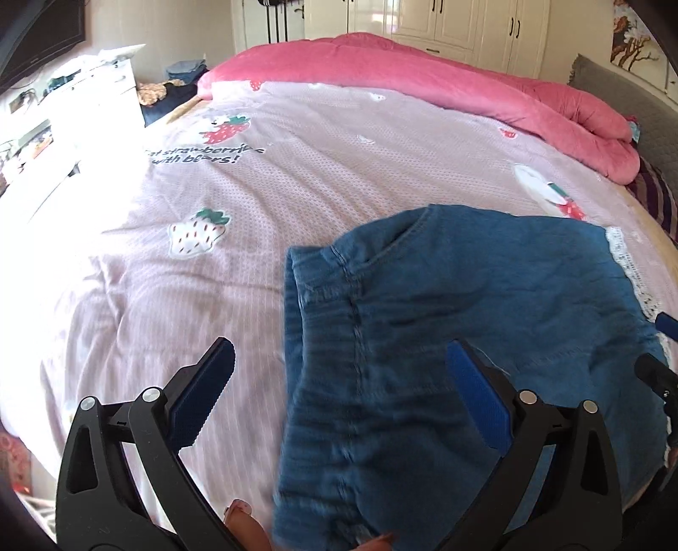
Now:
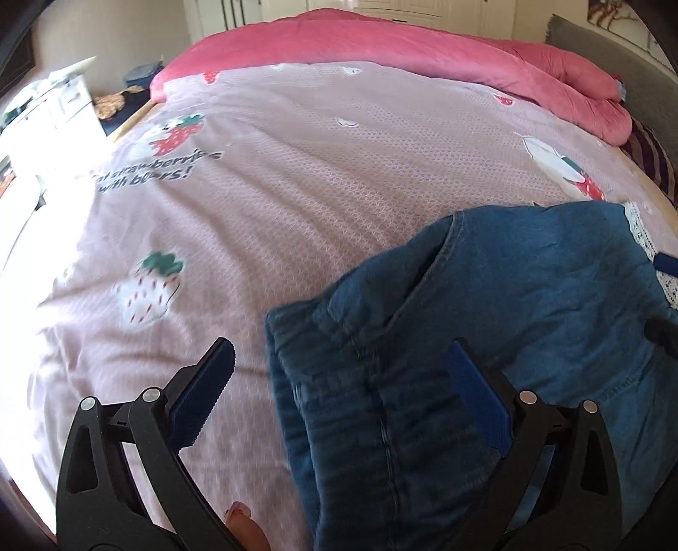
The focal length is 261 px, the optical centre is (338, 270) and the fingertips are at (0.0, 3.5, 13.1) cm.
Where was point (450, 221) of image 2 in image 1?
[424, 209]
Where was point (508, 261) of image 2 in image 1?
[470, 244]
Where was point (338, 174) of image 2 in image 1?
[352, 175]
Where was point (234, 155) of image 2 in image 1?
[275, 152]
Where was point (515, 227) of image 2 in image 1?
[482, 223]
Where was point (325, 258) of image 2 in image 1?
[334, 227]
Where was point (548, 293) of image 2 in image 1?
[504, 273]
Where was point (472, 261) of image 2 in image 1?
[438, 237]
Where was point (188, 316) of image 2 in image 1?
[229, 251]
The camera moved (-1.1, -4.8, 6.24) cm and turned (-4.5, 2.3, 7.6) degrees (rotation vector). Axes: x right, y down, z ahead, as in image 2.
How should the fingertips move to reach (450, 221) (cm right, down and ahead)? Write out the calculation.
In image 1: (424, 209)
Lens distortion: small
Corrected for the turn = (424, 209) rotated by (4.5, -2.3, -7.6) degrees = (404, 177)
Disparity in x = 404 - 450 = -46 px
Pixels from centre = 404 - 338 = 66 px
Depth = (focal length × move right - pixels from centre × move ahead) / disparity = (261 × (-1.1) - 66 × 6.24) / (-46) = (-287.1 - 411.84) / (-46) = -698.94 / (-46) = 15.2 cm
Right of the camera ≈ 7.1 cm
Down from the camera ≈ -3.1 cm
Offset = (right, down, depth) - fingertips = (7.1, -3.1, 15.2) - (0.0, 3.5, 13.1) = (7.1, -6.6, 2.1) cm
Between the fingers? no
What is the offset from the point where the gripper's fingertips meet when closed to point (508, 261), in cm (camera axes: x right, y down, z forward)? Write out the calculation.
In image 1: (470, 244)
Lens distortion: too large to triangulate
Estimated depth ≈ 14.7 cm
Right of the camera ≈ 11.3 cm
Down from the camera ≈ -0.6 cm
Offset = (right, down, depth) - fingertips = (11.3, -0.6, 14.7) - (0.0, 3.5, 13.1) = (11.3, -4.1, 1.6) cm
Between the fingers? no
